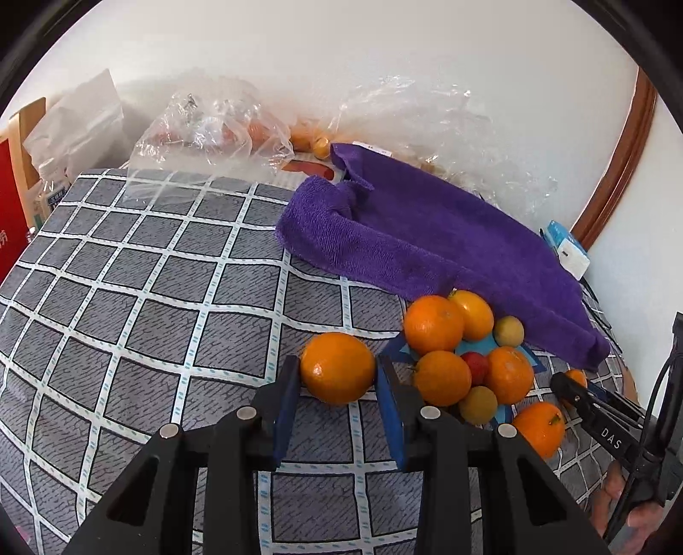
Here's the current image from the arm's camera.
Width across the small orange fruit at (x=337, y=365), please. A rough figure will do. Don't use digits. three centimetres
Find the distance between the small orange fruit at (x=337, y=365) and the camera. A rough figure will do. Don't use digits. eleven centimetres
